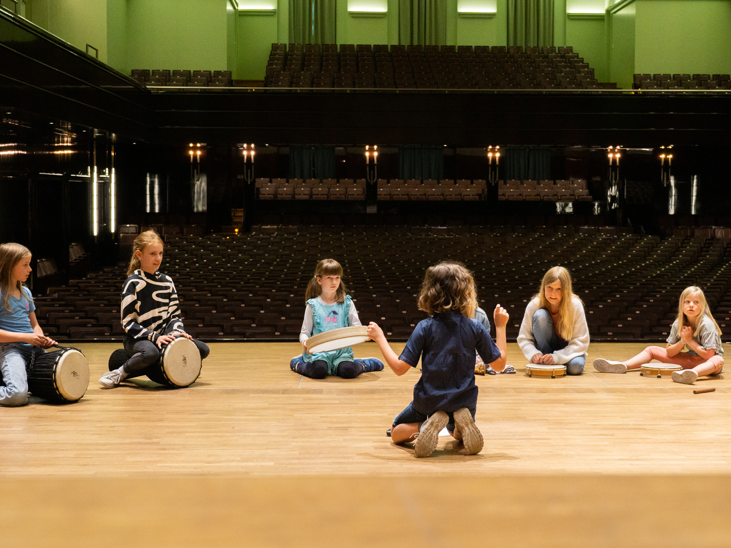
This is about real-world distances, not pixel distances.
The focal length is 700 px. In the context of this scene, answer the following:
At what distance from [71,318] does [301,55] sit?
50.2 feet

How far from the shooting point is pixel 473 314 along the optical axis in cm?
367

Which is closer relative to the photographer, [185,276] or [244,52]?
[185,276]

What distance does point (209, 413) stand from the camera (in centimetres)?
452

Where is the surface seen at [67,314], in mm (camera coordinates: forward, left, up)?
(8704, 3749, -508)

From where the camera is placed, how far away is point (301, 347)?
7.37m

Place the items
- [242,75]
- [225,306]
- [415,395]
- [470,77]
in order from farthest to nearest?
[242,75] > [470,77] > [225,306] > [415,395]

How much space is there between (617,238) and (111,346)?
12.5m

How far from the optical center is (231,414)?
177 inches

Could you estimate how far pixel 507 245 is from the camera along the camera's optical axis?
16.1 metres

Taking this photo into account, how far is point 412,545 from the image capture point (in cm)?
85

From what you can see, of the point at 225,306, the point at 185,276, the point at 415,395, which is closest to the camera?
the point at 415,395

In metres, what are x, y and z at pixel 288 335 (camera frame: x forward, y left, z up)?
(8.46, 0.94, -0.74)

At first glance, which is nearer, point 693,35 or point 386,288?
point 386,288

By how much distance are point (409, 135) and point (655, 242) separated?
646cm

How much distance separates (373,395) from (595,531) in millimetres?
4336

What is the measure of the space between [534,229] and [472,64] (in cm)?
575

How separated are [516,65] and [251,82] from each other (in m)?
8.17

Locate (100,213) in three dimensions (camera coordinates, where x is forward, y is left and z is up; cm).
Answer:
(1620, 620, 141)

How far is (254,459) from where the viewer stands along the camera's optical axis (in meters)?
3.52

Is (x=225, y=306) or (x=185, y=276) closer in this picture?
(x=225, y=306)

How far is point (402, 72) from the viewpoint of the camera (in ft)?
67.7

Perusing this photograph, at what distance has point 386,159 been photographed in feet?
73.0
